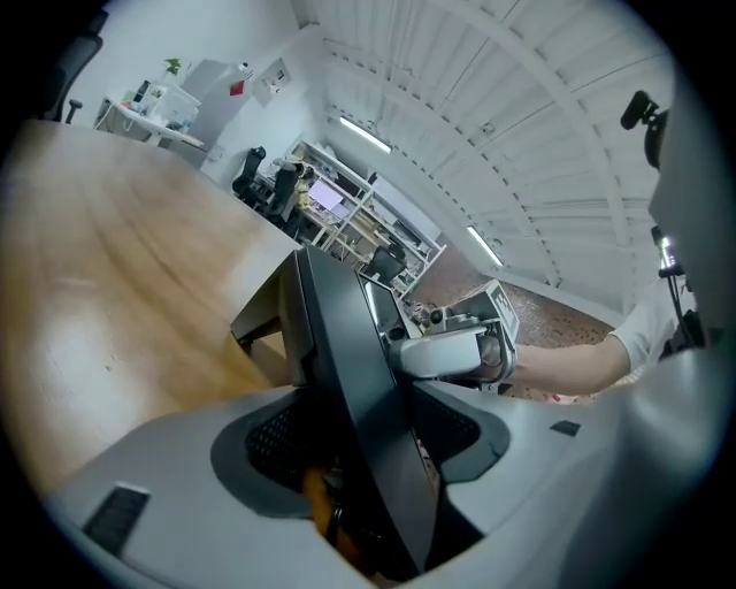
1. Tell me how far into the scene the spot at pixel [432, 185] sits, measured from the camera. Reply in plain English.
It's 3.32 m away.
2. As seen in the photo, which lies farther from the camera: the spot at pixel [335, 211] or the spot at pixel [411, 191]? Reply in plain English.
The spot at pixel [411, 191], by depth.
3. Which is nearer in depth, the spot at pixel [234, 186] or the spot at pixel [419, 167]? Reply in plain English.
the spot at pixel [234, 186]
